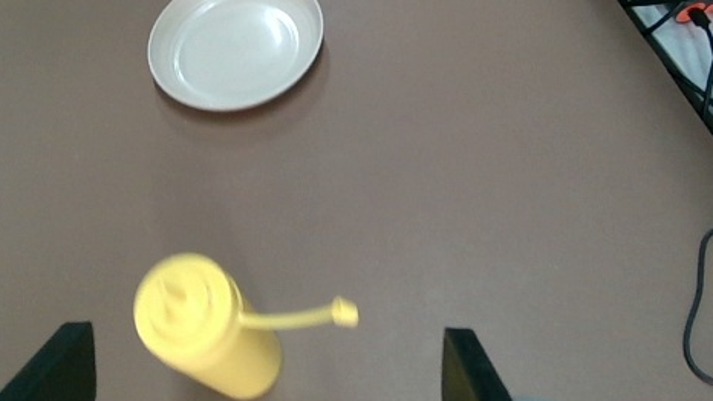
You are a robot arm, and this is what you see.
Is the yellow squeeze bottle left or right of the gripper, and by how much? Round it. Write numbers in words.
Five centimetres to the left.
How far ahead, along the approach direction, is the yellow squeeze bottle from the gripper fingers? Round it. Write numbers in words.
Seventeen centimetres.
